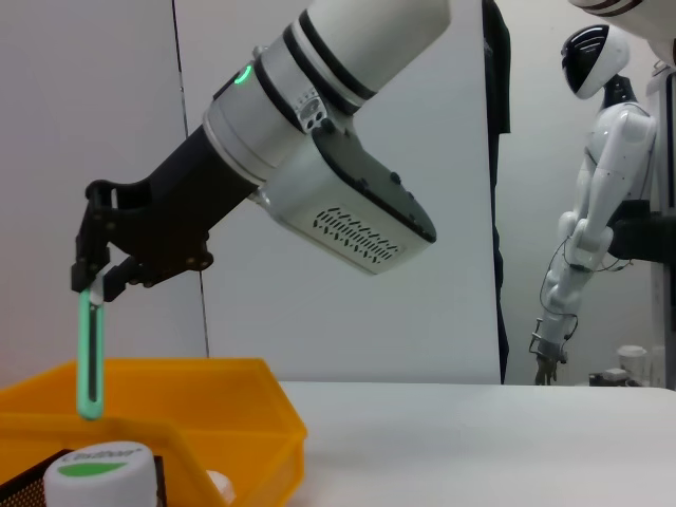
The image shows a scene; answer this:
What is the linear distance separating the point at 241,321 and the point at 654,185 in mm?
1483

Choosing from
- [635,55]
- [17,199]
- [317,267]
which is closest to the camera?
[17,199]

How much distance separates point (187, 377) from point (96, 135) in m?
0.320

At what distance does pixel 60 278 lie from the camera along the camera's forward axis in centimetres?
65.4

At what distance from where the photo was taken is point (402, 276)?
836mm

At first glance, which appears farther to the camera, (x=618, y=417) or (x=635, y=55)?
(x=635, y=55)

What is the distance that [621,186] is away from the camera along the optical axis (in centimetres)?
179.3

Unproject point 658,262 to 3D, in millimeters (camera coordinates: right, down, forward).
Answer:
(942, 18, 1866)

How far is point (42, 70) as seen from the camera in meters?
0.643

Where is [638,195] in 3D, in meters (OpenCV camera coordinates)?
(0.901, -0.177, 1.901)

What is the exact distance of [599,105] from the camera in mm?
2382

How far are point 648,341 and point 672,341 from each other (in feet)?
1.705

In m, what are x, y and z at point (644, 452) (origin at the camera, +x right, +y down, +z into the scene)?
(0.282, 0.176, 0.582)

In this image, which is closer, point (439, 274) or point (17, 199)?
point (17, 199)

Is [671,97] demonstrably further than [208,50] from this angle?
Yes

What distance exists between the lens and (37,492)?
1.229 ft

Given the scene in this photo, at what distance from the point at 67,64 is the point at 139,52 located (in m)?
0.141

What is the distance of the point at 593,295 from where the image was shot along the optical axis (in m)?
2.438

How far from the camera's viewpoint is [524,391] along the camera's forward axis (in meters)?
0.766

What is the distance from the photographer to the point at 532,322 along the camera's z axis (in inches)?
100.24

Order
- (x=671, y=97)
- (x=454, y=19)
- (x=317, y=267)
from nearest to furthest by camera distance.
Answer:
(x=454, y=19)
(x=317, y=267)
(x=671, y=97)

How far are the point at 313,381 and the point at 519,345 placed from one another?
6.152 feet

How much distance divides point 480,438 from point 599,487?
0.133 m
